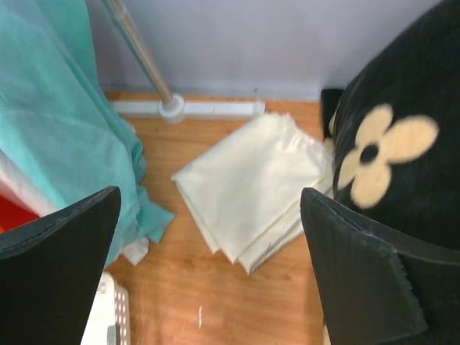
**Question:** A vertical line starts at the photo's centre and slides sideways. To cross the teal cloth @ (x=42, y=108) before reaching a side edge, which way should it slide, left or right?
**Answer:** left

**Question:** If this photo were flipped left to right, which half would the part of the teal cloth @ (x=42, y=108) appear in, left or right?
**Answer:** right

